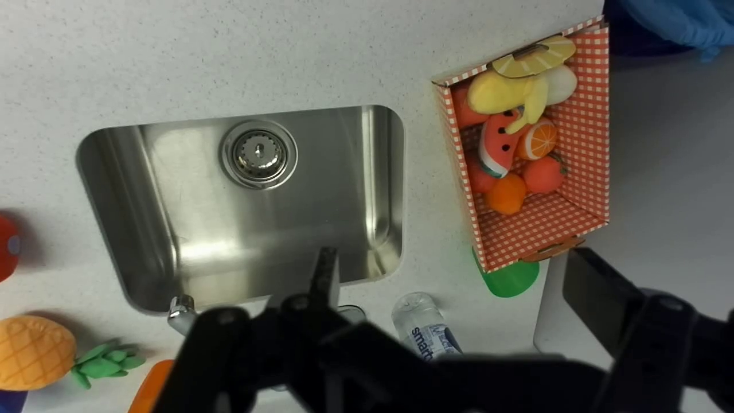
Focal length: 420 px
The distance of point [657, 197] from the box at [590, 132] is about 44.3 cm.
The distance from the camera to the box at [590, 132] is 49.6 cm.
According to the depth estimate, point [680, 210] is 82.9 cm from the camera.
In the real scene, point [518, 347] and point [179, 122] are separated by 70.6 cm, point to point.
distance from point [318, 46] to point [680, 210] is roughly 78.3 cm
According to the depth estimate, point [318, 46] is 46.5 cm from the camera.
